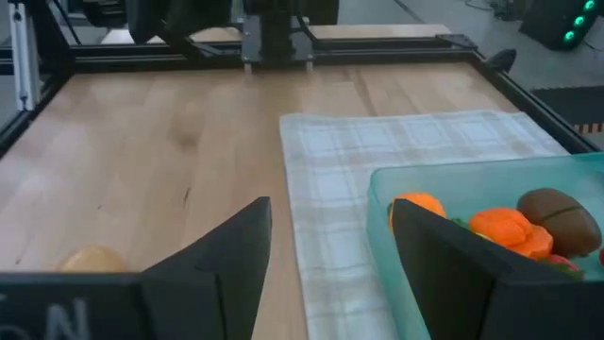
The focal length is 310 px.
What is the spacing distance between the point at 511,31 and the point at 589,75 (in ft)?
2.79

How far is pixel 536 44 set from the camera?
2701 millimetres

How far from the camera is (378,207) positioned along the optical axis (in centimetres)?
24.2

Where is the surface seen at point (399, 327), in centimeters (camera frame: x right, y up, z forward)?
(7.5, -12.1, 22.9)

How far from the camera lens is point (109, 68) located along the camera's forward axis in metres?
0.51

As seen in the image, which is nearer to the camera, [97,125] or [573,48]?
[97,125]

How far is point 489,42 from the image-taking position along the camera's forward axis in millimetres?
2712

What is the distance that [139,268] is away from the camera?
0.897 feet

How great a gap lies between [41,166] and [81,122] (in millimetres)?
87

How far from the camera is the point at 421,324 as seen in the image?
0.602 ft

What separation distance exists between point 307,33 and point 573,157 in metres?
0.43

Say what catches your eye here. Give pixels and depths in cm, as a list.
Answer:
- potato [90, 257]: 24.0 cm
- tupperware wall [472, 172]: 28.1 cm

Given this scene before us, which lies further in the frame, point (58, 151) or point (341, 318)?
point (58, 151)

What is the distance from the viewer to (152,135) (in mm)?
404

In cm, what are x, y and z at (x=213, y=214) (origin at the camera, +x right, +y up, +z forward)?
(-9.1, -5.0, 31.7)

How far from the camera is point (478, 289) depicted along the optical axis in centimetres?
6.3

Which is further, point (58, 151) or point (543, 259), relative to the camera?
point (58, 151)

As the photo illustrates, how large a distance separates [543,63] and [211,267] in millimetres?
3203
